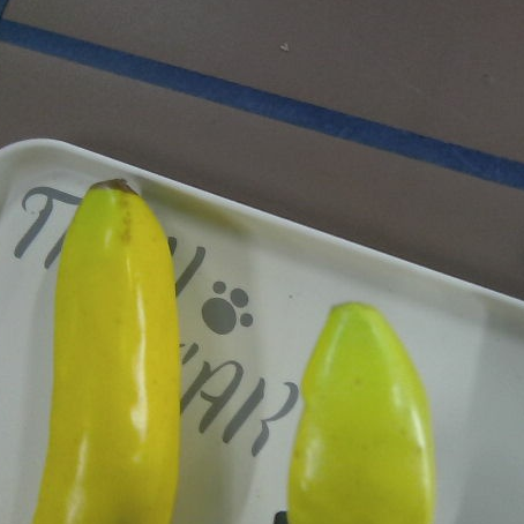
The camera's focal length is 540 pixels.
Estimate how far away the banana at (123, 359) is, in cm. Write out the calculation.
Physical span: about 3.9 cm
Endpoints: (54, 353), (179, 365)
Span in pixels = sqrt((179 - 54)^2 + (365 - 353)^2) = 126 px
Depth = focal length * physical span / span in pixels = 540 * 3.9 / 126 = 16.7 cm
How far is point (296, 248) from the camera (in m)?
0.200
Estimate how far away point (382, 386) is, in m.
0.132
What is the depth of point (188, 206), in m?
0.205
